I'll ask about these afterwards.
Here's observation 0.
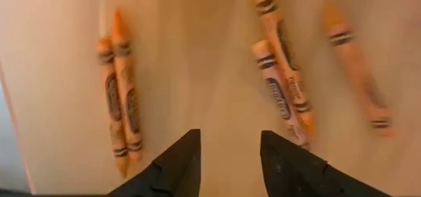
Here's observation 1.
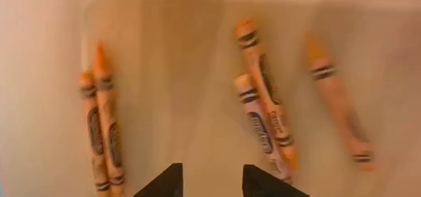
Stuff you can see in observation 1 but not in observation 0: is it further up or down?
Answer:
Up.
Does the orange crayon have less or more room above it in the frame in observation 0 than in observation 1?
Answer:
Less.
